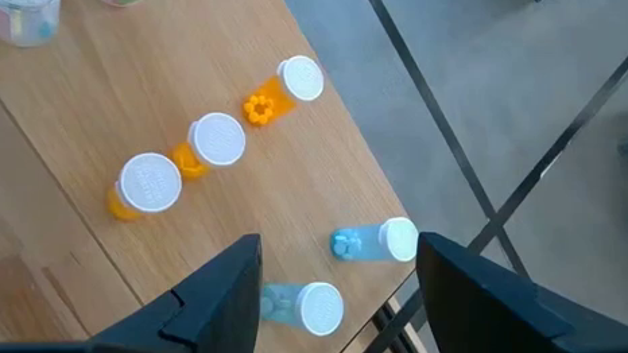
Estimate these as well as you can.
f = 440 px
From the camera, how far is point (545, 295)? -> Approx. 7.3 cm.
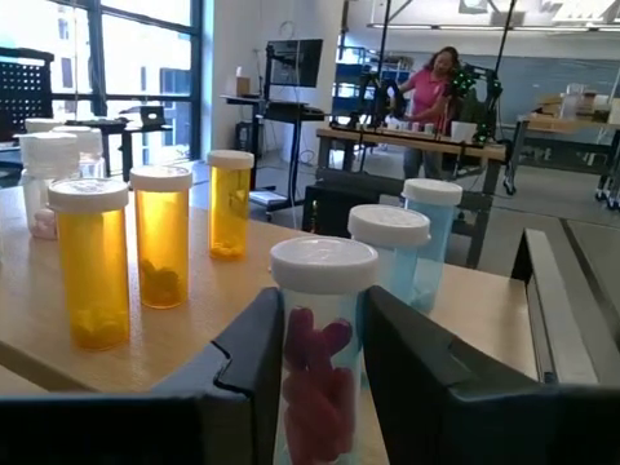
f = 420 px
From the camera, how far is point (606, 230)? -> Approx. 425.1 cm.
